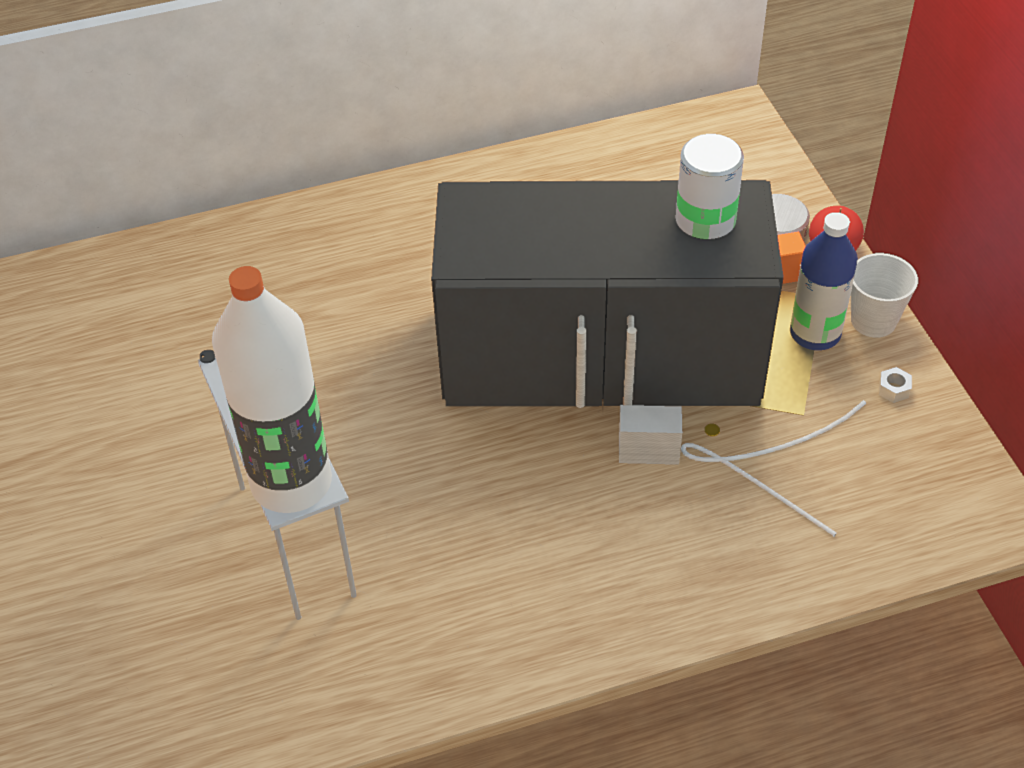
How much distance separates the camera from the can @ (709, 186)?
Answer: 1.76 meters.
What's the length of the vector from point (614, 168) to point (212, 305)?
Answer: 0.63 meters.
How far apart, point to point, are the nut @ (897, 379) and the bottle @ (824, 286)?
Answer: 0.17 meters.
